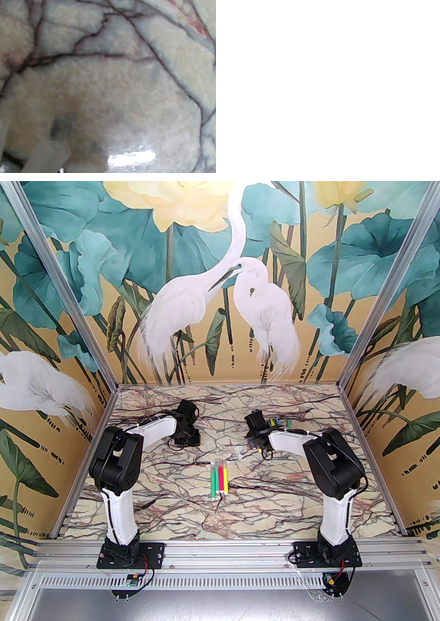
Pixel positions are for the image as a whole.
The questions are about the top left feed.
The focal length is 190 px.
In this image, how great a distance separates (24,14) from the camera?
73 mm

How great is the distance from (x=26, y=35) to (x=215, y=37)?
0.368 ft

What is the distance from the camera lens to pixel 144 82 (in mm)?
96

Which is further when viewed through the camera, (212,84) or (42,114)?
(212,84)

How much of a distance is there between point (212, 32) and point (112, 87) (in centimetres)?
7.8

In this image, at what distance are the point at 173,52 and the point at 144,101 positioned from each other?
3.1cm

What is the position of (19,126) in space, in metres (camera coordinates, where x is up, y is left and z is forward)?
(-0.018, 0.041, 0.081)

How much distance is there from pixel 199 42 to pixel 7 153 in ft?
0.403

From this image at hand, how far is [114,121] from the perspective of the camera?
95 mm

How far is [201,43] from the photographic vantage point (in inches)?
4.10

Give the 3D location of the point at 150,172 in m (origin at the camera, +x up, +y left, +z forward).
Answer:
(-0.053, -0.028, 0.110)

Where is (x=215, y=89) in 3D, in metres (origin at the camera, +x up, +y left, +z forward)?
(-0.001, -0.075, 0.115)

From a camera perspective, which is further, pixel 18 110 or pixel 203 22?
pixel 203 22

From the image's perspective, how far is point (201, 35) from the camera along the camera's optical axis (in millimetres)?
104

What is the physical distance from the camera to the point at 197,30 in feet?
0.333

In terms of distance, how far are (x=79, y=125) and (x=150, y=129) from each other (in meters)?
0.040

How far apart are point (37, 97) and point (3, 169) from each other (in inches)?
1.75

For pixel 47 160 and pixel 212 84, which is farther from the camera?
pixel 212 84

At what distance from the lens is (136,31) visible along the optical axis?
9.0cm

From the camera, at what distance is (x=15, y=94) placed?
0.078 m

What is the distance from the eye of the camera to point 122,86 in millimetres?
93
